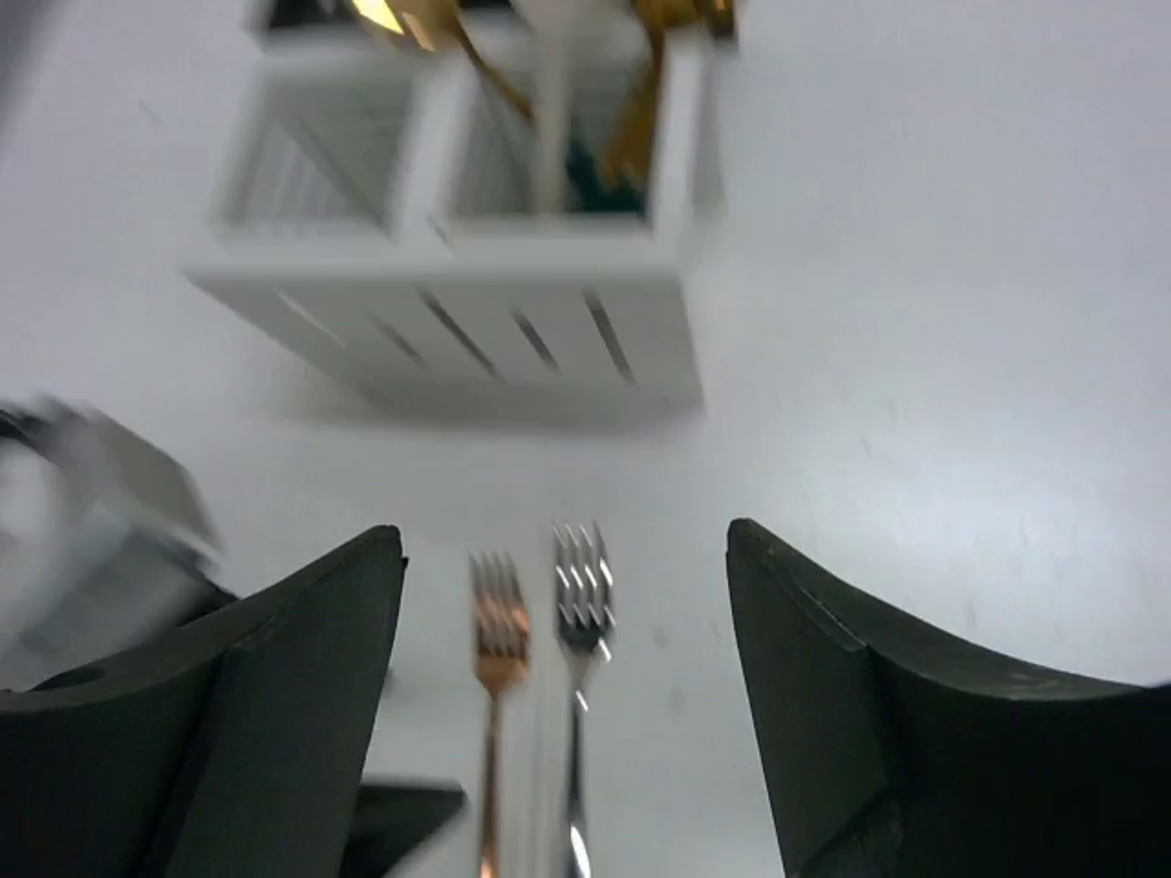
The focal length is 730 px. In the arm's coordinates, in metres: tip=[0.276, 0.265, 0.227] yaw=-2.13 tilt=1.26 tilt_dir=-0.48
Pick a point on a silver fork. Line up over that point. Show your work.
Silver fork: pixel (579, 553)
Going straight down, the gripper lands at: (685, 638)
Error right in the image ≈ -0.048 m
Error up in the image ≈ 0.041 m
Image right, in the arm's axes = (cos(yaw), sin(yaw)) = (cos(-2.13), sin(-2.13)) = (-0.531, -0.848)
Image up, in the arm's axes = (-sin(yaw), cos(yaw)) = (0.848, -0.531)
Move = error right × image right + error up × image up = -0.048 × (-0.531, -0.848) + 0.041 × (0.848, -0.531) = (0.060, 0.019) m
Goal = tip + move = (0.276, 0.265) + (0.060, 0.019) = (0.336, 0.284) m
Length of the move = √(0.060² + 0.019²) = 0.063 m
Already lined up (within 0.02 m)? 0.063 ≥ 0.02, so no
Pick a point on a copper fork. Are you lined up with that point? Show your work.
Copper fork: pixel (502, 617)
Going straight down, the gripper lands at: (685, 638)
Error right in the image ≈ -0.086 m
Error up in the image ≈ 0.012 m
Image right, in the arm's axes = (cos(yaw), sin(yaw)) = (cos(-2.13), sin(-2.13)) = (-0.531, -0.848)
Image up, in the arm's axes = (-sin(yaw), cos(yaw)) = (0.848, -0.531)
Move = error right × image right + error up × image up = -0.086 × (-0.531, -0.848) + 0.012 × (0.848, -0.531) = (0.056, 0.067) m
Goal = tip + move = (0.276, 0.265) + (0.056, 0.067) = (0.332, 0.332) m
Length of the move = √(0.056² + 0.067²) = 0.087 m
Lined up (within 0.02 m)? 0.087 ≥ 0.02, so no
